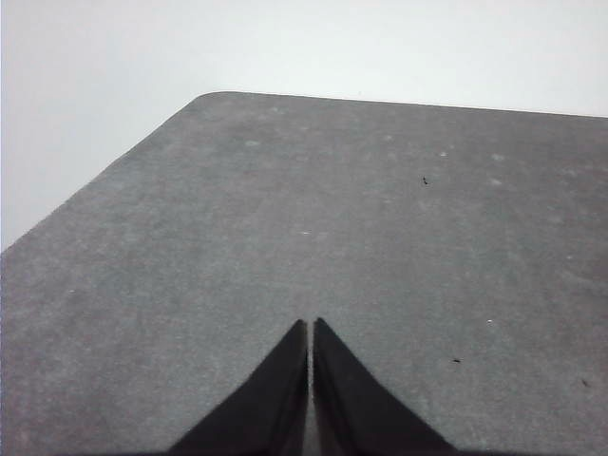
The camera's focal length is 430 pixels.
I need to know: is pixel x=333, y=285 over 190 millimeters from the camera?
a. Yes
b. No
a
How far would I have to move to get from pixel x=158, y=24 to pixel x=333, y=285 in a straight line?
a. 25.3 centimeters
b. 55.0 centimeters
b
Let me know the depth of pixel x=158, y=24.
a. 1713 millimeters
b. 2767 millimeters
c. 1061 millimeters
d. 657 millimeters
d
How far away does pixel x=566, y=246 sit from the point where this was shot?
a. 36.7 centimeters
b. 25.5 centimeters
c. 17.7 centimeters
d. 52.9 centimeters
a
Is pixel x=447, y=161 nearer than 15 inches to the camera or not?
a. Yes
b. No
b
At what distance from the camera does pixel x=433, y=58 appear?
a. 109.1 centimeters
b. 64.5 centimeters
b
